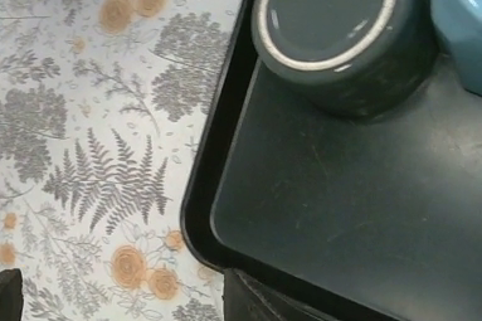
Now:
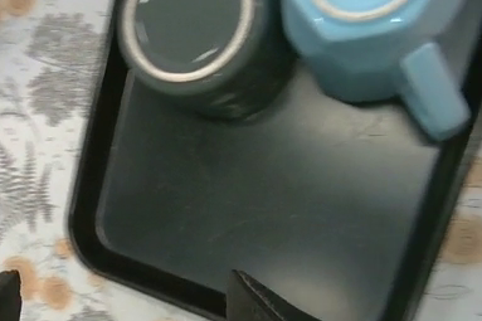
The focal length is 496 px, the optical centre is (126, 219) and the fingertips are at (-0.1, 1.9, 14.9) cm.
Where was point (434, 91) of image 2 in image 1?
out of view
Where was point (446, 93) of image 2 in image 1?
out of view
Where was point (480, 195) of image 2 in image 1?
out of view
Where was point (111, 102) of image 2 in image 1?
[236, 93]
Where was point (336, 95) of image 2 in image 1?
out of view
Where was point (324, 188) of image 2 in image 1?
[460, 192]
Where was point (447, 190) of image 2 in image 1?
out of view
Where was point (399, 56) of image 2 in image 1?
out of view
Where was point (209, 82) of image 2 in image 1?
[340, 71]
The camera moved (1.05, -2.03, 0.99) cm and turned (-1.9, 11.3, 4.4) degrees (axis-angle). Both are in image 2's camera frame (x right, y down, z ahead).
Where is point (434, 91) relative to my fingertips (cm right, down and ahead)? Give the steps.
In image 1: out of view, so can't triangulate
Estimated depth ≈ 22.6 cm
Right of the camera ≈ 14.2 cm
Down from the camera ≈ -5.9 cm
Offset = (right, down, depth) - fingertips = (14.2, -5.9, 22.6) - (-0.1, 1.9, 14.9) = (14.3, -7.8, 7.7) cm
Between the fingers? no
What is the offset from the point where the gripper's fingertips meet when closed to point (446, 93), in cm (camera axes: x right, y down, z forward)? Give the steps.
In image 1: out of view, so can't triangulate
Estimated depth ≈ 22.7 cm
Right of the camera ≈ 14.8 cm
Down from the camera ≈ -5.8 cm
Offset = (right, down, depth) - fingertips = (14.8, -5.8, 22.7) - (-0.1, 1.9, 14.9) = (14.9, -7.7, 7.8) cm
Between the fingers? no
